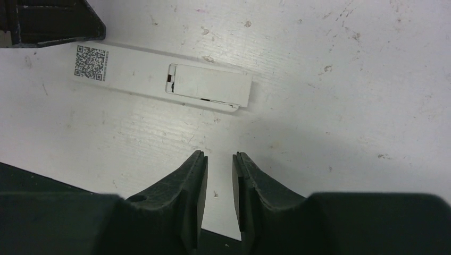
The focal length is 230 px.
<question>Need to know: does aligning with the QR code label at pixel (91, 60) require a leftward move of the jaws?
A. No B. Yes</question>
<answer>B</answer>
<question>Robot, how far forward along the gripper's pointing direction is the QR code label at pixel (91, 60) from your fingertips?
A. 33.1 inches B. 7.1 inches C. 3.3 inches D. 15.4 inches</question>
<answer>C</answer>
